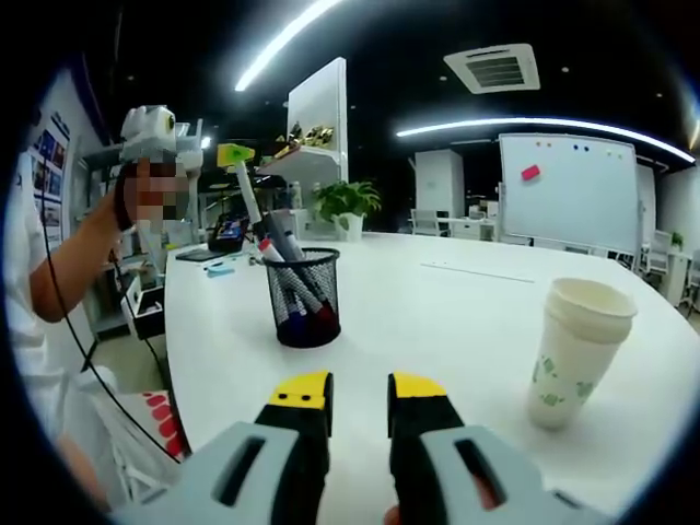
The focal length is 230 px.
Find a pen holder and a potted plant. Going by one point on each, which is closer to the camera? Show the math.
Pen holder: pixel (302, 284), depth ≈ 22.4 cm
Potted plant: pixel (343, 202), depth ≈ 105.2 cm
Compare the depths: 22.4 < 105.2
Closer: pen holder
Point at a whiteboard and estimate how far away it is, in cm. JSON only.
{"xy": [550, 199], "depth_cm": 88.1}
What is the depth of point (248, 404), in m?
0.146
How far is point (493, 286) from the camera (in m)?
0.403
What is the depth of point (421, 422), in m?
0.063
